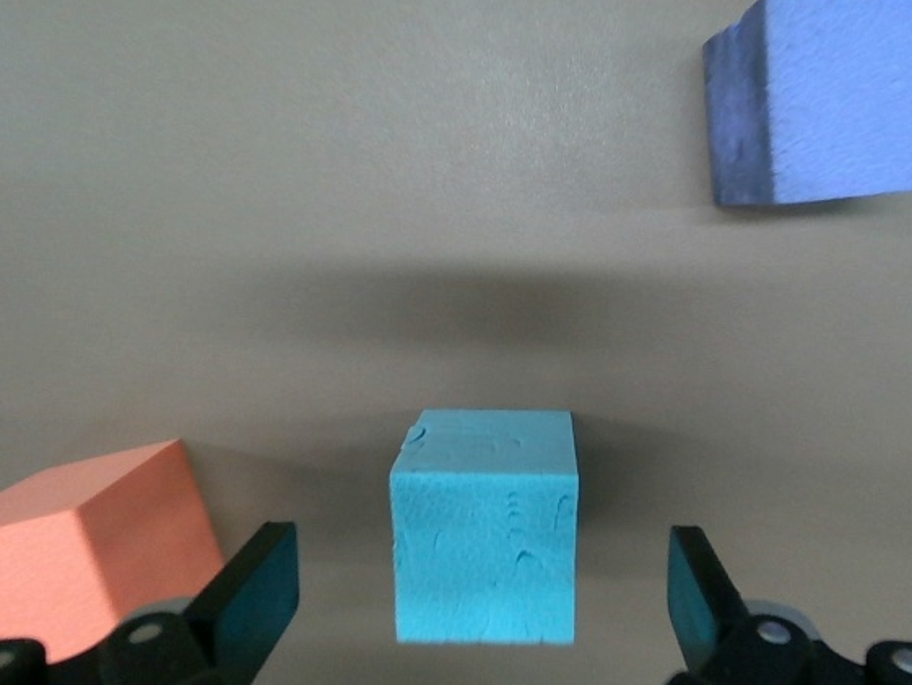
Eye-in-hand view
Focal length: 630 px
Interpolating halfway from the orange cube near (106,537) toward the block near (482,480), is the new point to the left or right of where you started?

Right

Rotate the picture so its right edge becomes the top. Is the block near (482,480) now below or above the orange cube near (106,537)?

Above

